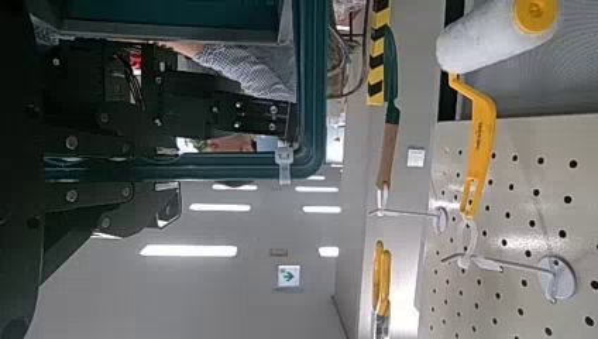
pixel column 243, row 247 z distance from camera	3.3 m.
real distance pixel column 243, row 247 to pixel column 226, row 318	0.7 m.
distance to pixel column 144, row 295 minus distance to pixel column 567, row 295	2.8 m.
distance camera to pixel column 360, row 132	2.4 m.
pixel column 413, row 125 camera depth	1.9 m.
camera depth of pixel column 226, row 318	2.9 m.
distance camera to pixel column 308, row 184	3.8 m.
point-to-point distance pixel column 360, row 132–pixel column 413, row 125	0.5 m.
